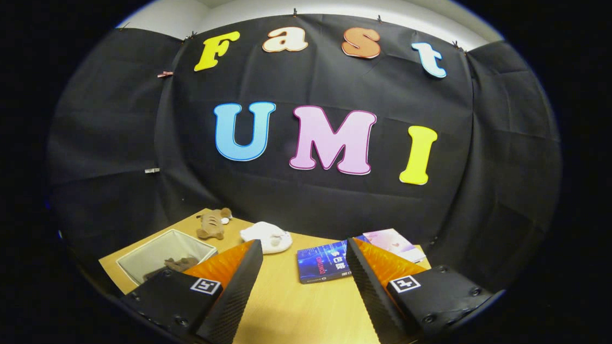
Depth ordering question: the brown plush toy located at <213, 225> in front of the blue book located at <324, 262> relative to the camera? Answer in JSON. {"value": false}
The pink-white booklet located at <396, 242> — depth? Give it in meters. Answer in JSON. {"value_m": 0.562}
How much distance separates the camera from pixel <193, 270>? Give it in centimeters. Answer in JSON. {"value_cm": 8.2}
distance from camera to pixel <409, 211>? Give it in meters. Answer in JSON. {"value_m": 0.779}
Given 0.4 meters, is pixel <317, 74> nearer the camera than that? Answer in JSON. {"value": false}
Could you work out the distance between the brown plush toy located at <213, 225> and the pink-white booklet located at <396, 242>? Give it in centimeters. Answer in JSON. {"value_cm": 74.9}
